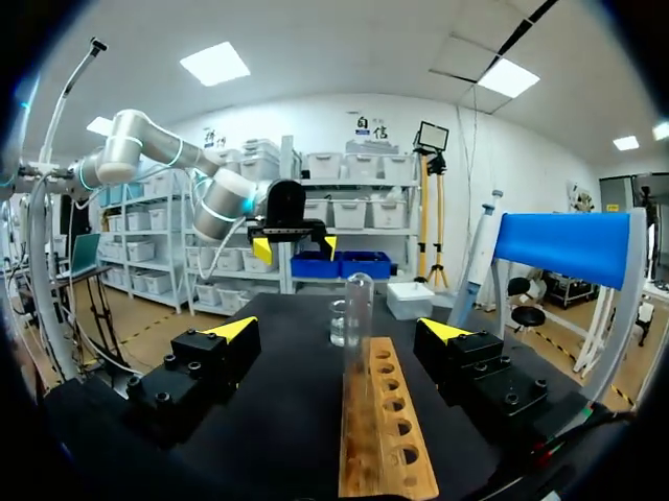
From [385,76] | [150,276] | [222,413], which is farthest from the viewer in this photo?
[150,276]

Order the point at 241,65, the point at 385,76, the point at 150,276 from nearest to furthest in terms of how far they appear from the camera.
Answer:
the point at 241,65, the point at 385,76, the point at 150,276

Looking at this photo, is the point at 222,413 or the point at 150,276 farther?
the point at 150,276

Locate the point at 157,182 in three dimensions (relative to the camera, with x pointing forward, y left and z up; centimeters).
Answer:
(192.2, 219.9, 74.3)

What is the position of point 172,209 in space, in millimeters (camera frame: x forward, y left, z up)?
(2092, 2002, 413)

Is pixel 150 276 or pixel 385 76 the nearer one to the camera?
pixel 385 76

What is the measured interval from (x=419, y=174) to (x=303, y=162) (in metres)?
1.255

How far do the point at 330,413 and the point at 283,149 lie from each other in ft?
6.429

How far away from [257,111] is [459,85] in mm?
2470

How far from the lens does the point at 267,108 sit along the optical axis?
2296mm

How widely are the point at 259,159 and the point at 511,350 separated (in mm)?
2090

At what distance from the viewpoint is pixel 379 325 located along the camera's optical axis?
1.674 ft

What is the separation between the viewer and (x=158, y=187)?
6.338 ft

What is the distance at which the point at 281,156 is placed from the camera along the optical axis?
5.941ft

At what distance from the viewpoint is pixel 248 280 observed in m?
2.287

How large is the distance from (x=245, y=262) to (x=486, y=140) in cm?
325.7

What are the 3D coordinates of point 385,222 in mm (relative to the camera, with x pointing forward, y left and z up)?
(1791, -382, 170)

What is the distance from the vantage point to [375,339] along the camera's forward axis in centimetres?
28.7

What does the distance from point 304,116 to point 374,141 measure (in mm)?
885

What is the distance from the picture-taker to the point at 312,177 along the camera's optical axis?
1830mm

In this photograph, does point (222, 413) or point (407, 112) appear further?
point (407, 112)

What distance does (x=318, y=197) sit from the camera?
89.87 inches

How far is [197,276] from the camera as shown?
2202 millimetres
